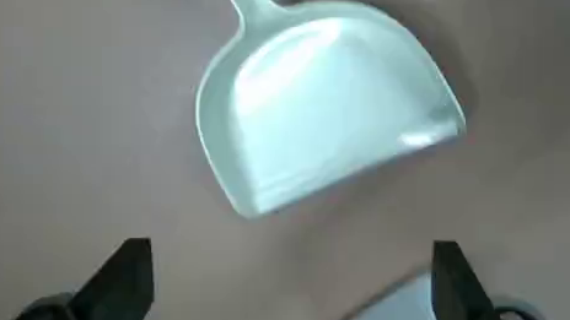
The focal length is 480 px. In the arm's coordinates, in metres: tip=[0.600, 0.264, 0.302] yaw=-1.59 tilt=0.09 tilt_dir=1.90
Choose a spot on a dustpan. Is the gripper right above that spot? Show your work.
Dustpan: pixel (318, 98)
Going straight down, the gripper lands at: (344, 95)
Error right in the picture ≈ -0.025 m
Error up in the picture ≈ -0.002 m
Picture right, in the arm's axes = (cos(yaw), sin(yaw)) = (cos(-1.59), sin(-1.59)) = (-0.019, -1.000)
Picture up, in the arm's axes = (-sin(yaw), cos(yaw)) = (1.000, -0.019)
Move = error right × picture right + error up × picture up = -0.025 × (-0.019, -1.000) + (-0.002) × (1.000, -0.019) = (-0.002, 0.025) m
New position = tip + move = (0.600, 0.264) + (-0.002, 0.025) = (0.598, 0.289) m
Length of the move = √((-0.002)² + 0.025²) = 0.025 m
Lined up (within 0.02 m)? 0.025 ≥ 0.02, so no
